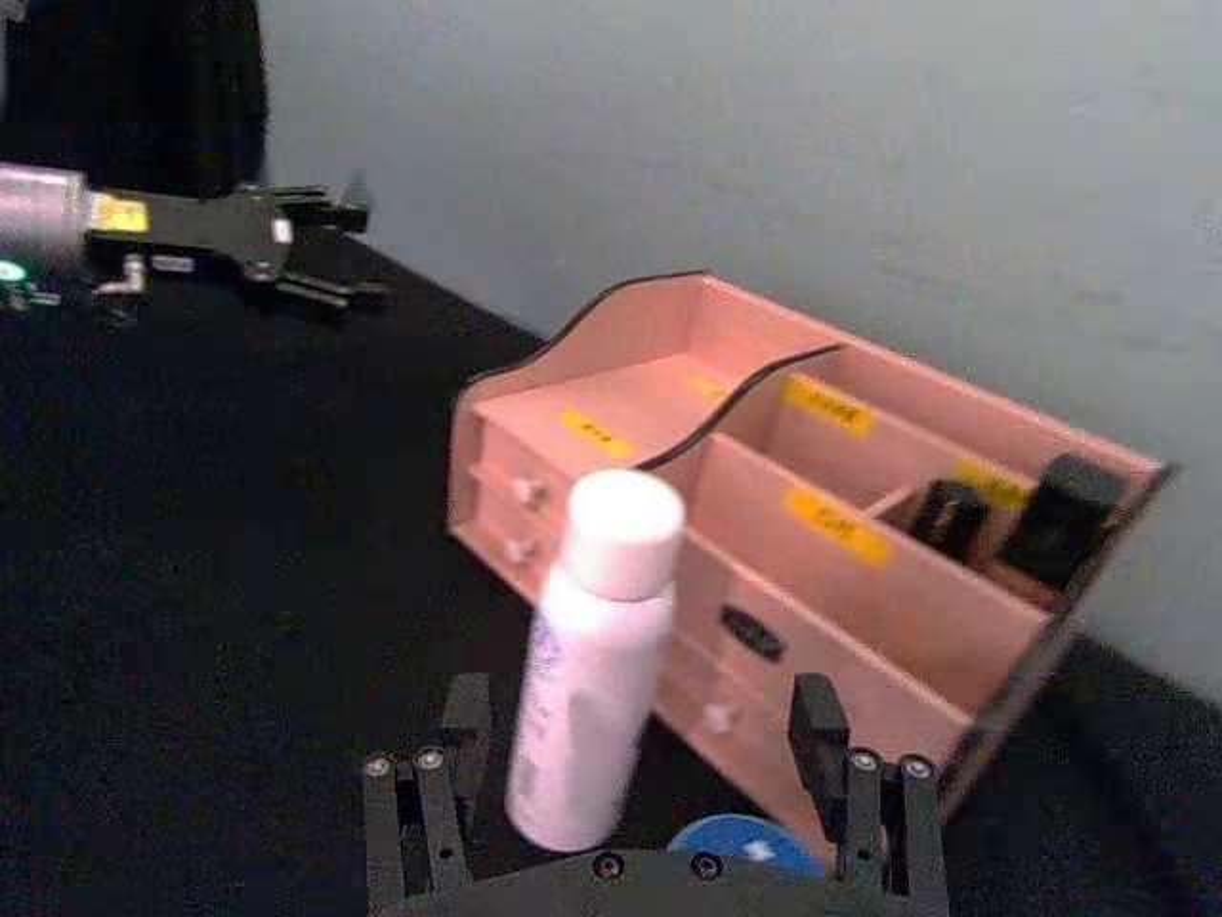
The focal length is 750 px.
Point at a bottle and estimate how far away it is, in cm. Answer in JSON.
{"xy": [583, 669], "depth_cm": 23.0}
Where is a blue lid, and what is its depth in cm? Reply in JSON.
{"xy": [739, 841], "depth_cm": 23.1}
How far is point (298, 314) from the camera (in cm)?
41.6
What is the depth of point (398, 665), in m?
0.343
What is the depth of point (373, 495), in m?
0.453
